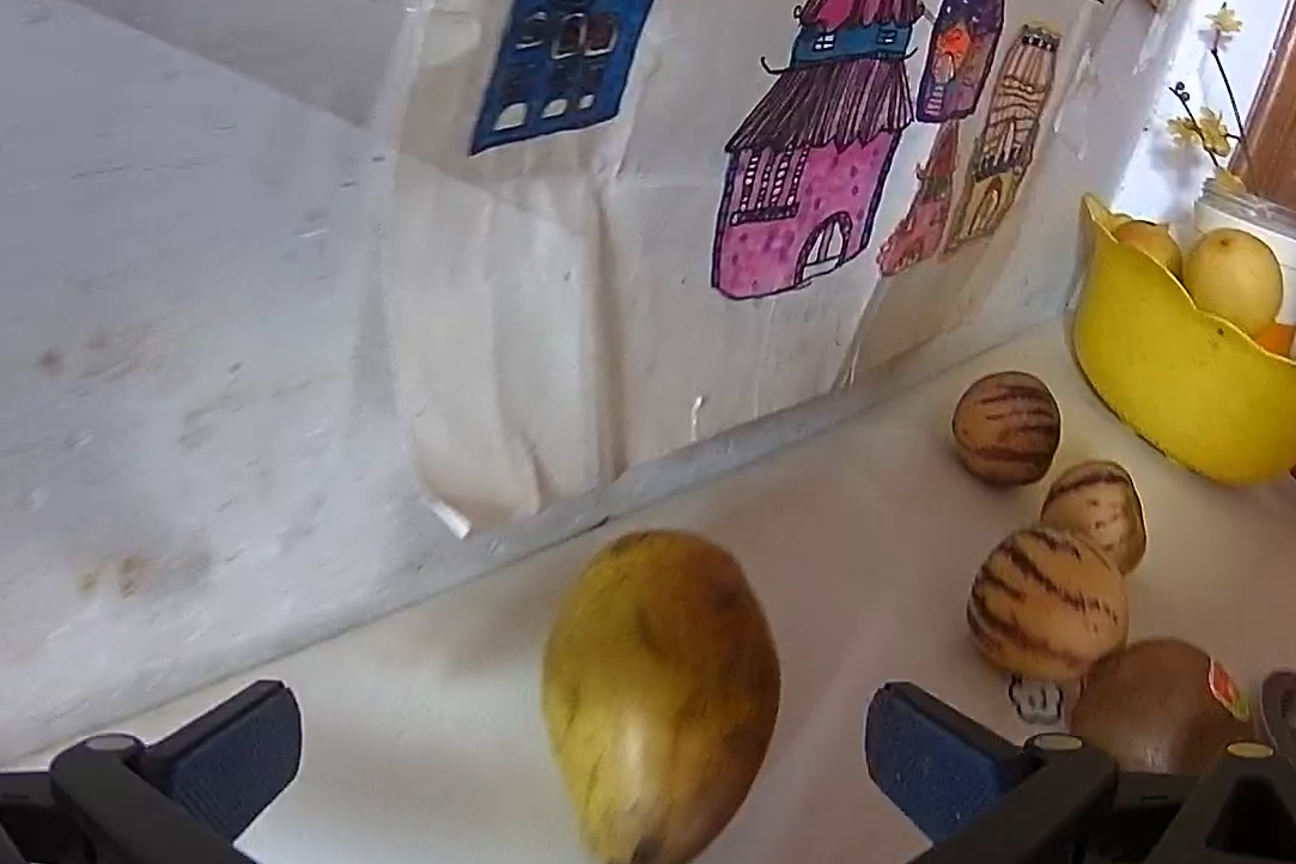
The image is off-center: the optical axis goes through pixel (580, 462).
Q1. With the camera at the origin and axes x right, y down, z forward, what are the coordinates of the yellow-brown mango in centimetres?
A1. (1.5, 4.2, 16.3)

